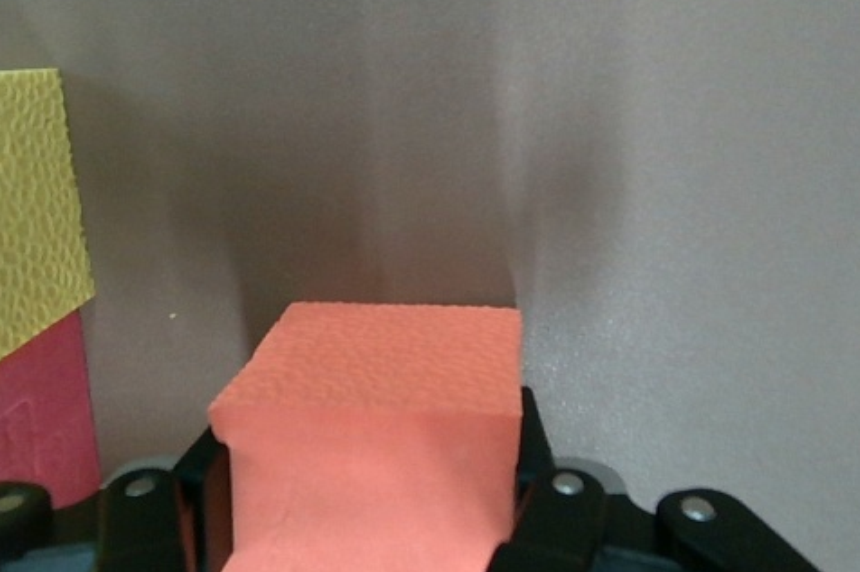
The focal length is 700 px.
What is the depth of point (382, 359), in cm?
14.5
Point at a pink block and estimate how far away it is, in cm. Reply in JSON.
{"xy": [17, 423], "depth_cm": 16.0}
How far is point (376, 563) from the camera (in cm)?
13.0
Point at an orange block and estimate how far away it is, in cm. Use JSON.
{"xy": [371, 419], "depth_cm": 12.6}
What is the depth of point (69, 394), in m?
0.180
